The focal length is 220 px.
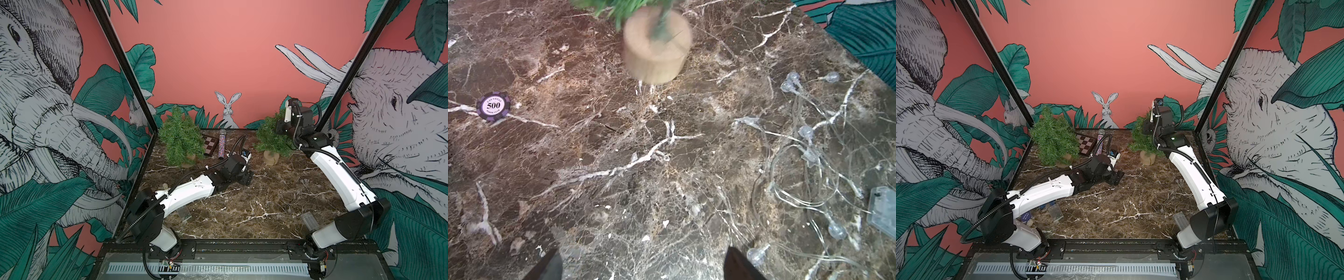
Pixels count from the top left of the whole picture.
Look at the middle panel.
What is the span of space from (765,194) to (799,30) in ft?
1.063

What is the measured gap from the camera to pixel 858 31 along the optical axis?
498 mm

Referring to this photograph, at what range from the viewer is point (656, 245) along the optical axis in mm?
252

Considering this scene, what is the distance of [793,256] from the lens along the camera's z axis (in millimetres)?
288

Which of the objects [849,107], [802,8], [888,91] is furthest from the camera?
[802,8]

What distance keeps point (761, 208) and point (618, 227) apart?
18.1 centimetres

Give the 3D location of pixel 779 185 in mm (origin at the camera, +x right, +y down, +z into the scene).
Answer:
(140, 56, 320)

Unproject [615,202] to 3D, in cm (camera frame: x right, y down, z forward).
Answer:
(-6.8, 6.9, 25.7)

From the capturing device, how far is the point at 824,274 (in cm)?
29.0

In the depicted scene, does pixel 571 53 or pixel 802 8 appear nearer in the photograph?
pixel 571 53

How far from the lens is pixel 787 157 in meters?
0.341

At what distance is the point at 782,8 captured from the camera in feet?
1.552

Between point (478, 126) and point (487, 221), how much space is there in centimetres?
11.2

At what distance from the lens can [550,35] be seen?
1.044 feet

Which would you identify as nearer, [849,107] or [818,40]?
[849,107]

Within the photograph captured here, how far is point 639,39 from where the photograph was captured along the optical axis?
0.293m

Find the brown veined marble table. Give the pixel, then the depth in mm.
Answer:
(605, 182), 262 mm

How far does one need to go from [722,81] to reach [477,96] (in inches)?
13.87
